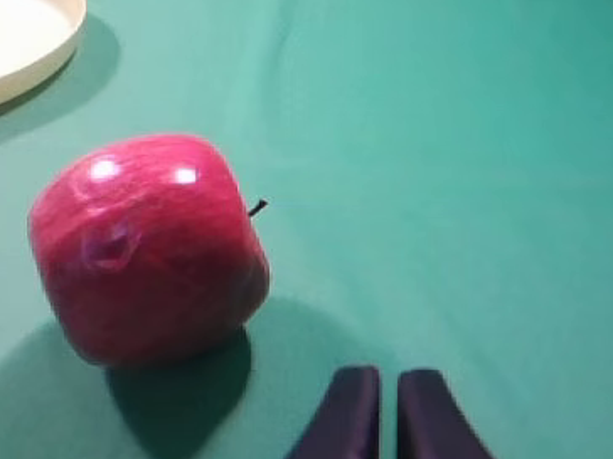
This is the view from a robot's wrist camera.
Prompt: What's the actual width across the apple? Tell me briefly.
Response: Roughly 7 cm.

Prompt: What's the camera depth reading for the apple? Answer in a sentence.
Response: The camera is 25 cm from the apple.

